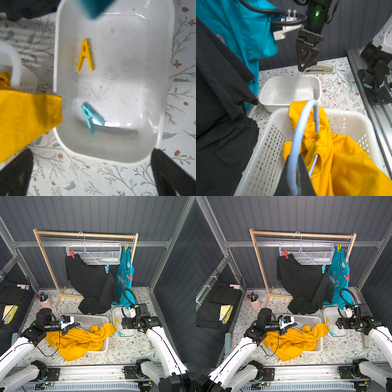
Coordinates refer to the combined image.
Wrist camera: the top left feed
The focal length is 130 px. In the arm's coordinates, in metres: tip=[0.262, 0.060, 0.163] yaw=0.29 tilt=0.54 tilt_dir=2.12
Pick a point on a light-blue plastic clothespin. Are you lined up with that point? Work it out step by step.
Light-blue plastic clothespin: pixel (90, 115)
Going straight down, the gripper lands at: (107, 116)
Offset right in the image: about -0.033 m
Offset up in the image: about 0.002 m
Image right, in the arm's axes = (cos(yaw), sin(yaw)) = (cos(0.29), sin(0.29)) = (0.958, 0.286)
Image up, in the arm's axes = (-sin(yaw), cos(yaw)) = (-0.286, 0.958)
Move = offset right * image right + offset up * image up = -0.033 * (0.958, 0.286) + 0.002 * (-0.286, 0.958) = (-0.032, -0.008) m
Target = tip + move = (0.262, 0.060) + (-0.032, -0.008) = (0.230, 0.052) m
Length of the move = sqrt((-0.032)^2 + (-0.008)^2) = 0.033 m
Lined up (within 0.02 m)? 0.033 >= 0.02, so no
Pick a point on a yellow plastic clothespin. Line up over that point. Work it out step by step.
Yellow plastic clothespin: pixel (84, 54)
Going straight down, the gripper lands at: (107, 116)
Offset right in the image: about -0.044 m
Offset up in the image: about 0.114 m
Image right, in the arm's axes = (cos(yaw), sin(yaw)) = (cos(0.29), sin(0.29)) = (0.958, 0.286)
Image up, in the arm's axes = (-sin(yaw), cos(yaw)) = (-0.286, 0.958)
Move = offset right * image right + offset up * image up = -0.044 * (0.958, 0.286) + 0.114 * (-0.286, 0.958) = (-0.075, 0.097) m
Target = tip + move = (0.262, 0.060) + (-0.075, 0.097) = (0.187, 0.157) m
Length of the move = sqrt((-0.075)^2 + 0.097^2) = 0.123 m
Already lined up (within 0.02 m)? 0.123 >= 0.02, so no
